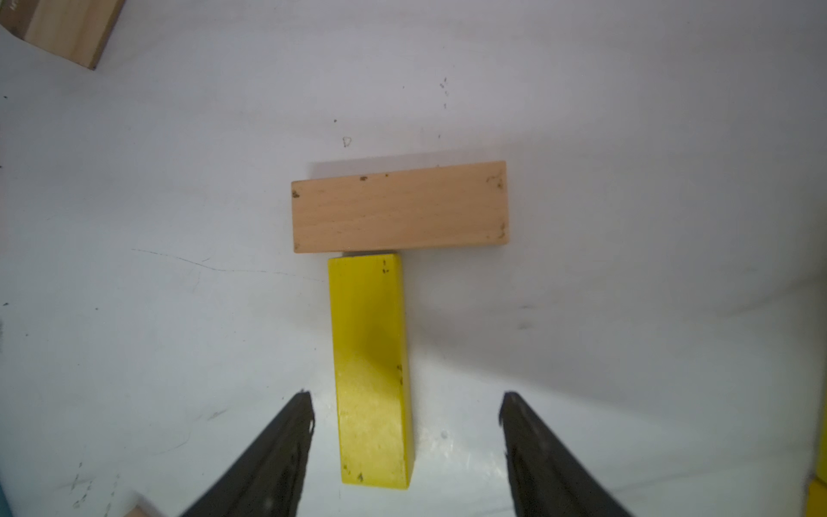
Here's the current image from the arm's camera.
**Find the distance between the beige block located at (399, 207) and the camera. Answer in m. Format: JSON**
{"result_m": 0.116}

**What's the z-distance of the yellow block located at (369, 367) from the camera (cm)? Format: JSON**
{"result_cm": 12.0}

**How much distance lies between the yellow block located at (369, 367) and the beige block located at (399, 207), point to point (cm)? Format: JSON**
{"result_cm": 6.3}

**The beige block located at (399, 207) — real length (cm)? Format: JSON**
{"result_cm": 8.8}

